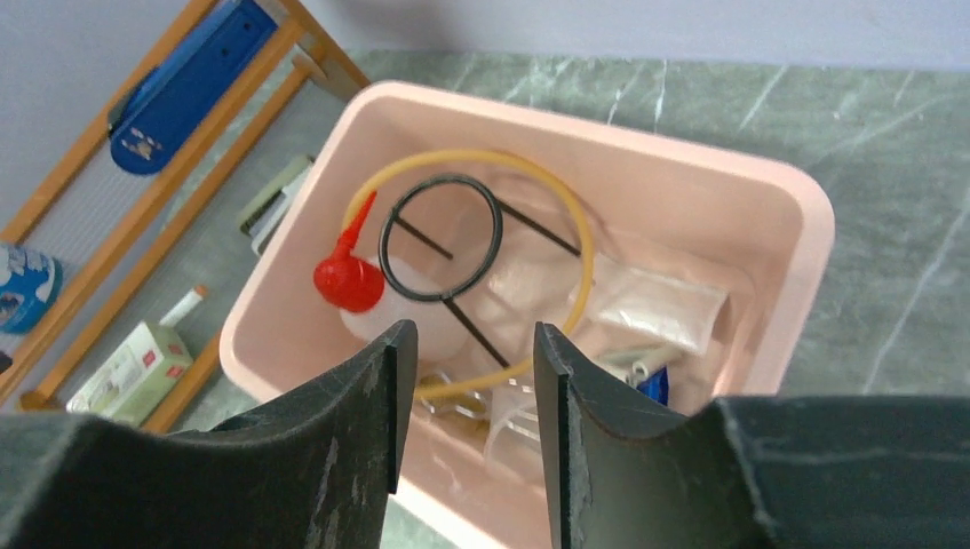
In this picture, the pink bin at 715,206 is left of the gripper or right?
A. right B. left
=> A
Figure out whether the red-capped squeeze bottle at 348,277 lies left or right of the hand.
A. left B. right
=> A
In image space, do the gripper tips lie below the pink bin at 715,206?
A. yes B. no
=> A
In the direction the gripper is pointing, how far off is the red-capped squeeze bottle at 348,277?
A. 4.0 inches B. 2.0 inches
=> A
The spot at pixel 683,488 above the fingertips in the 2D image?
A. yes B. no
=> B
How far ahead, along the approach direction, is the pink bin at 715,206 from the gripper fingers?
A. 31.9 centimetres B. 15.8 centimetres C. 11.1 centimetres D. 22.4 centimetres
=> C
